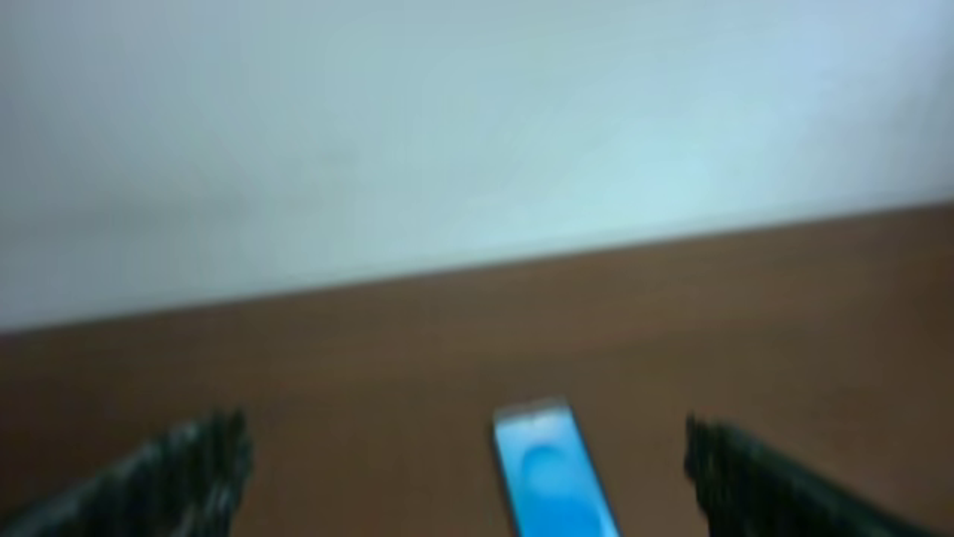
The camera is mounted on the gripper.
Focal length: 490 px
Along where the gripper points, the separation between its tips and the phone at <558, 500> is 0.197 metres.
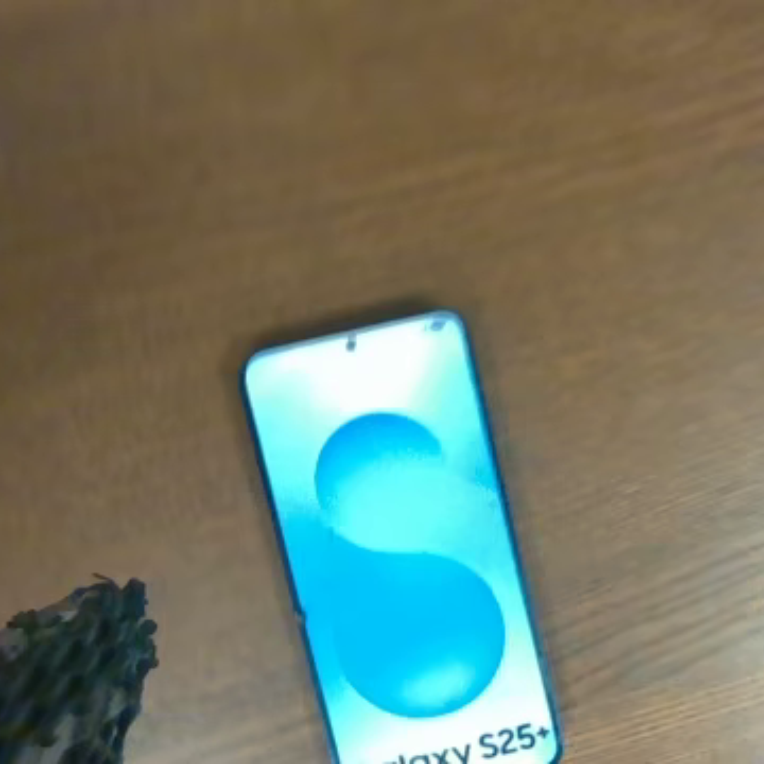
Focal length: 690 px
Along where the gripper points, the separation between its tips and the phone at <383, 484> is 0.116 metres.
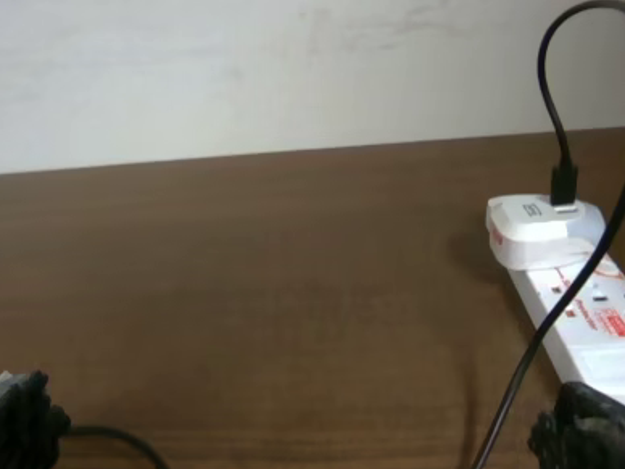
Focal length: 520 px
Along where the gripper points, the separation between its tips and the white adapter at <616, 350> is 0.154 metres.
